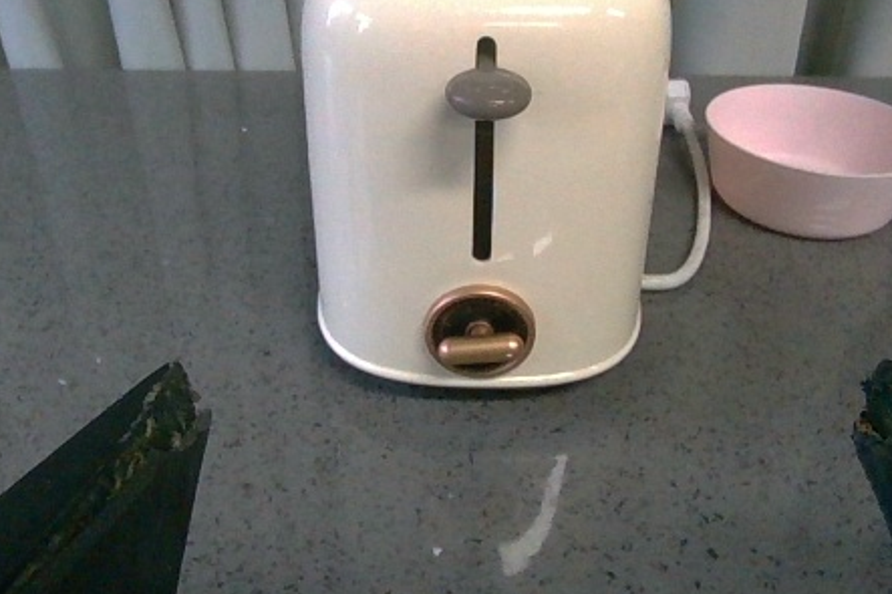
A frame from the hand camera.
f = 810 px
What distance is the toaster at column 486, row 133 from the camera at?
Around 251 millimetres.
